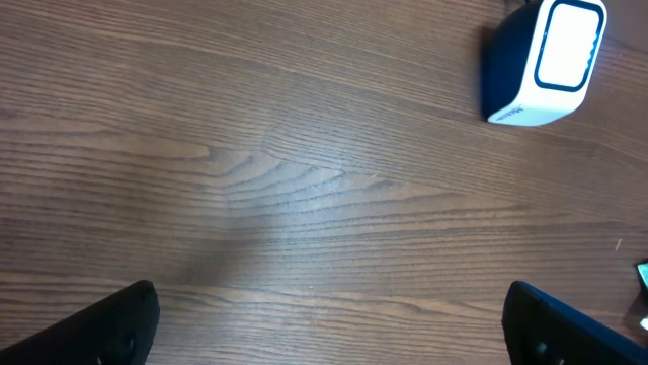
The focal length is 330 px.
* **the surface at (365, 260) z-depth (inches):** 13.3
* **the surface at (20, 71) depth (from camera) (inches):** 10.2
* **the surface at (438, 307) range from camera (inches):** 14.1
